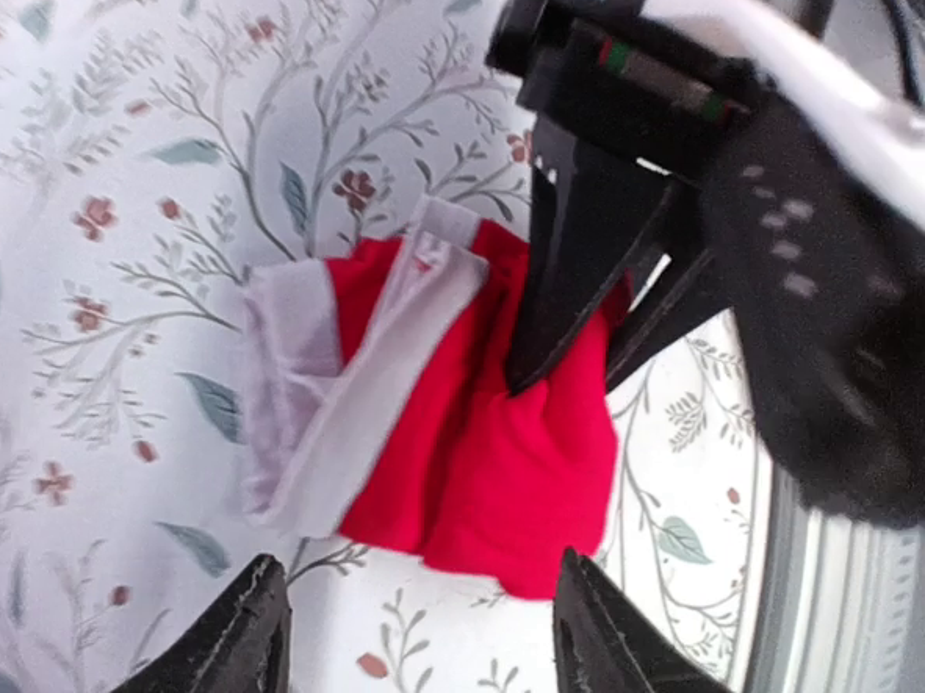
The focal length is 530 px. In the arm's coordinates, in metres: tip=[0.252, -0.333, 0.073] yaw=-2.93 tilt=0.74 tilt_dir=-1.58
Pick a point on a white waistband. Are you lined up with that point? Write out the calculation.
White waistband: at (393, 357)
Going straight down, the gripper lands at: (388, 542)
Error right in the picture ≈ 0.000 m
Error up in the picture ≈ 0.051 m
Picture right, in the arm's axes = (cos(yaw), sin(yaw)) = (cos(-2.93), sin(-2.93)) = (-0.978, -0.210)
Picture up, in the arm's axes = (-sin(yaw), cos(yaw)) = (0.210, -0.978)
Move = error right × picture right + error up × picture up = 0.000 × (-0.978, -0.210) + 0.051 × (0.210, -0.978) = (0.011, -0.050) m
Target = tip + move = (0.252, -0.333) + (0.011, -0.050) = (0.263, -0.383) m
Length of the move = √(0.011² + (-0.050)²) = 0.051 m
Lined up (within 0.02 m)? 0.051 ≥ 0.02, so no
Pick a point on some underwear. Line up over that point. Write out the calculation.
Underwear: at (471, 443)
Going straight down, the gripper lands at: (388, 542)
Error right in the picture ≈ 0.021 m
Error up in the picture ≈ 0.028 m
Picture right, in the arm's axes = (cos(yaw), sin(yaw)) = (cos(-2.93), sin(-2.93)) = (-0.978, -0.210)
Picture up, in the arm's axes = (-sin(yaw), cos(yaw)) = (0.210, -0.978)
Move = error right × picture right + error up × picture up = 0.021 × (-0.978, -0.210) + 0.028 × (0.210, -0.978) = (-0.015, -0.032) m
Target = tip + move = (0.252, -0.333) + (-0.015, -0.032) = (0.237, -0.365) m
Length of the move = √((-0.015)² + (-0.032)²) = 0.035 m
Lined up before moving (within 0.02 m)? 0.035 ≥ 0.02, so no
